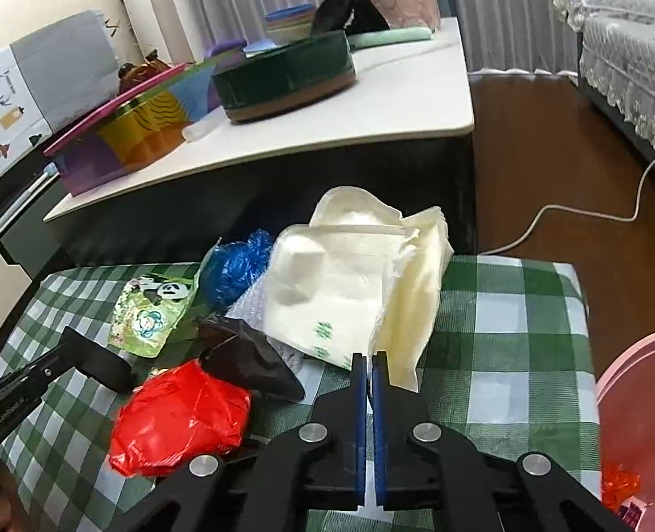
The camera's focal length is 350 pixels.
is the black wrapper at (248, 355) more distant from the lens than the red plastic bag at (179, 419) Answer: Yep.
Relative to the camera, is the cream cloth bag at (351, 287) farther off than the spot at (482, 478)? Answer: Yep.
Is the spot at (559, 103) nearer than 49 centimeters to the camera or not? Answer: Nope.
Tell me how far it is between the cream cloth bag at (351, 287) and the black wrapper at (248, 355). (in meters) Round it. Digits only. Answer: 0.07
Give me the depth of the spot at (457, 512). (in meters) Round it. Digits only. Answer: 0.05
